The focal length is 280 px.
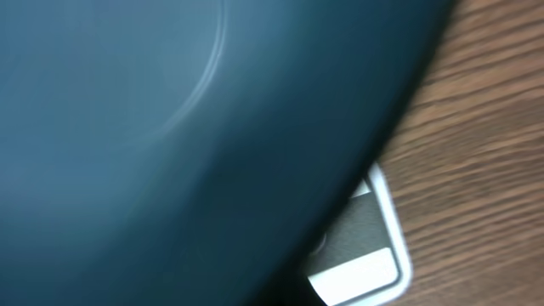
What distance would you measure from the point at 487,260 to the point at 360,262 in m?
0.07

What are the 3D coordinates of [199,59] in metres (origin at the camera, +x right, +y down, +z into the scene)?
(-0.031, -0.040, 0.117)

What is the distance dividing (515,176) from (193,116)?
0.487 ft

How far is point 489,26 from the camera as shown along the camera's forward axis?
0.13m

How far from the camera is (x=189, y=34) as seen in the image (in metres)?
0.12

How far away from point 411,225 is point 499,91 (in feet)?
0.25

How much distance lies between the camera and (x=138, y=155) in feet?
0.38

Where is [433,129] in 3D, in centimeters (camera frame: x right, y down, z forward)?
(7.4, -1.1, 12.7)

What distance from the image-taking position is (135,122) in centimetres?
11.7

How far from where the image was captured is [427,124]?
0.13 m

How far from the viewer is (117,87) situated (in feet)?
0.39

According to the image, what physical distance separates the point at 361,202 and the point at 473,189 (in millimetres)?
62

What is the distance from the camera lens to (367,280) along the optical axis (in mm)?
110

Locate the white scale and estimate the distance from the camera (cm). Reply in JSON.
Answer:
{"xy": [357, 271], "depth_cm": 11.0}

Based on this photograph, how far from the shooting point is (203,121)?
0.12 metres
